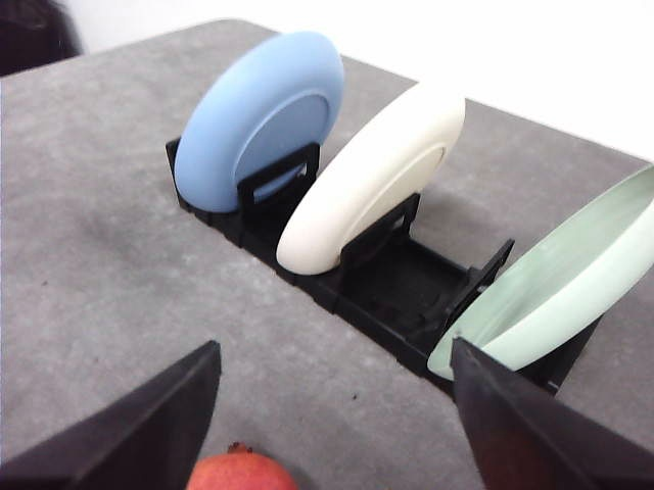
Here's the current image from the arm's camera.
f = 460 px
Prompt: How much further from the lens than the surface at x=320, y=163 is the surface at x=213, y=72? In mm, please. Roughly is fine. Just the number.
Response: 197

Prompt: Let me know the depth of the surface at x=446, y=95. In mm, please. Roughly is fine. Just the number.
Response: 314

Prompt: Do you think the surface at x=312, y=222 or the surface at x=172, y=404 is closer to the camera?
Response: surface at x=172, y=404

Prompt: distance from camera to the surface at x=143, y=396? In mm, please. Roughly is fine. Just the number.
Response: 92

